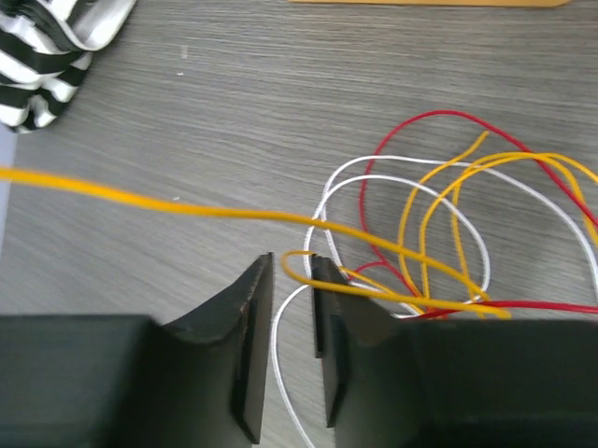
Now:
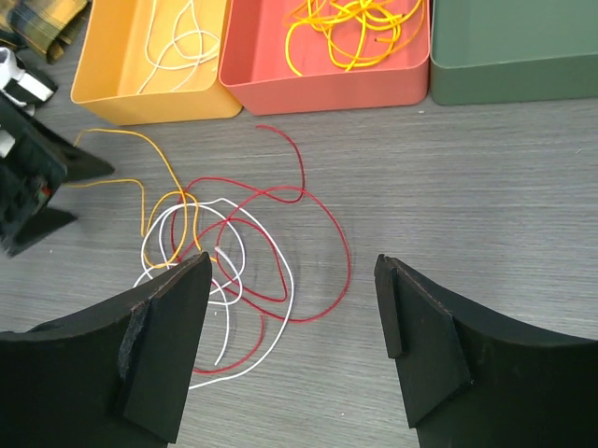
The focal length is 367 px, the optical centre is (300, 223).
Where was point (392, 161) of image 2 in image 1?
out of view
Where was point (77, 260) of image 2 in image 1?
[214, 223]
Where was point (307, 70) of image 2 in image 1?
out of view
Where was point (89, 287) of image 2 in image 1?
[232, 268]
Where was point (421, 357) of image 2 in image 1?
on the gripper
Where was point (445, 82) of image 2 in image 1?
out of view
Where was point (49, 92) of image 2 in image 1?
out of view
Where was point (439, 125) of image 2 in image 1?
out of view
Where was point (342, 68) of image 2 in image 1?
out of view
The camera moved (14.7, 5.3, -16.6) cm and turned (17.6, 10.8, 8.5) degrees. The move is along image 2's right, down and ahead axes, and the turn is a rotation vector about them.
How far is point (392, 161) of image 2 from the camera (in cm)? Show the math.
Match in image 1: out of view, so can't triangulate
Estimated depth: about 32.6 cm
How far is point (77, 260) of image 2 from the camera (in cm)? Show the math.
Match in image 1: (214, 223)
Lens distortion: small
Corrected for the turn = (214, 223) rotated by (-17.6, -10.8, -8.5) degrees = (139, 364)
Shift in y = 364 - 260 = 104 px
Pixels from centre = 364 - 223 = 141 px
Depth = (focal length * move down - pixels from centre * move ahead) / shift = (367 * 5.3 - 141 * (-16.6)) / 104 = (1945.1 - (-2340.6)) / 104 = 4285.7 / 104 = 41.2 cm
